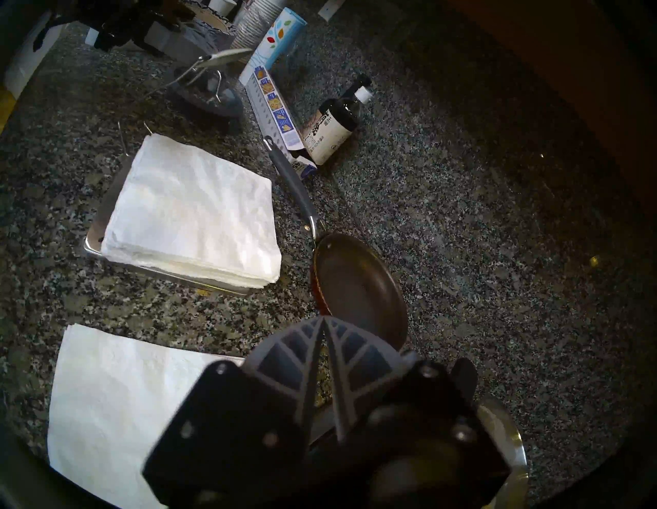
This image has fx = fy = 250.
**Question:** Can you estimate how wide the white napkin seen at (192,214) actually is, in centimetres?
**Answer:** about 17.2 cm

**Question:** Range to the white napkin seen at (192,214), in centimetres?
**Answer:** about 25.0 cm

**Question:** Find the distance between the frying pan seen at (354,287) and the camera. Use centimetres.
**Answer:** about 42.4 cm

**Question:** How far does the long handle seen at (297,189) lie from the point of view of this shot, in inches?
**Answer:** about 15.2 in

